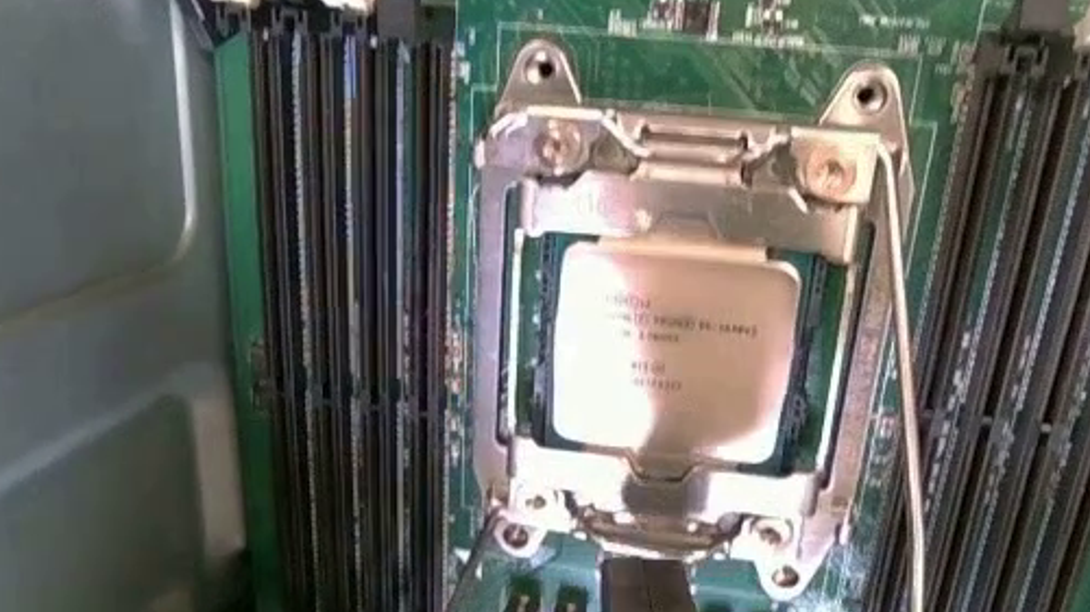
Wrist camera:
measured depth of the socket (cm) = 17
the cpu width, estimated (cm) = 4
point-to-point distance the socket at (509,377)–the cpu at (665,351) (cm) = 3
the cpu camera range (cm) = 16
